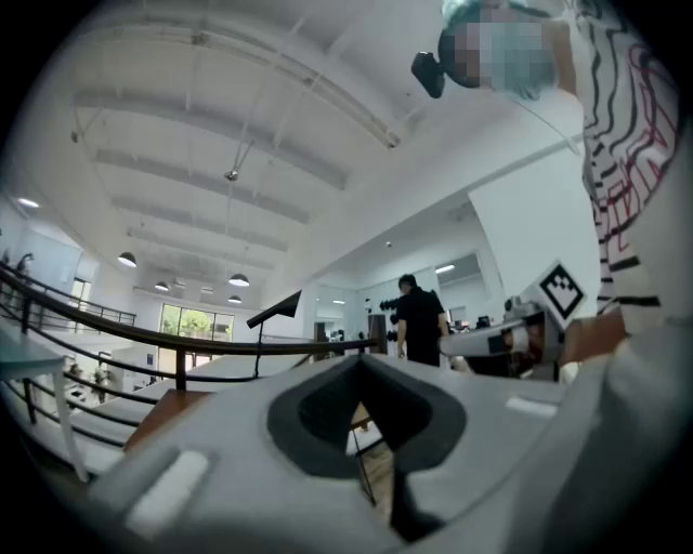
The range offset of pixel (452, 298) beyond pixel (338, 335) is 0.93 m.
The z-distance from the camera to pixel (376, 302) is 4.58 m.
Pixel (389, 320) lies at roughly 4.12 m from the camera.
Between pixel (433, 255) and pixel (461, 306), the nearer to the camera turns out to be pixel (433, 255).
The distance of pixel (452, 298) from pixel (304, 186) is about 6.18 m.
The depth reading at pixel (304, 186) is 3.10 m.
